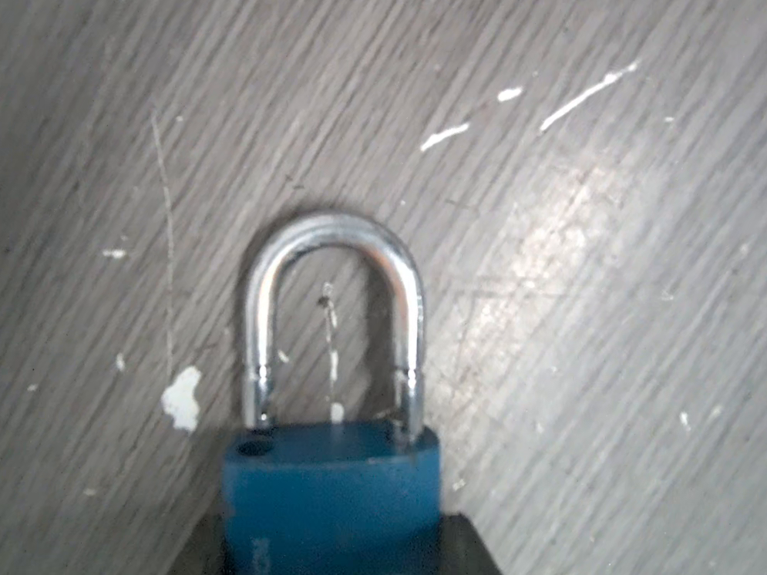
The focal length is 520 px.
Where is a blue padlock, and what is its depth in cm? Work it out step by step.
Pixel: (327, 489)
Edge pixels: (233, 443), (437, 439)
Apparent size = sqrt((437 - 233)^2 + (443 - 439)^2) = 204 px
Physical size ≈ 3.5 cm
Distance = focal length * physical size / apparent size = 520 * 3.5 / 204 = 8.9 cm
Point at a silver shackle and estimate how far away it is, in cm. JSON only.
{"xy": [333, 229], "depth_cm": 9.1}
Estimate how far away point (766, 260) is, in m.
0.10
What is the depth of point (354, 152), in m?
0.09
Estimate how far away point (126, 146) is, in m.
0.09
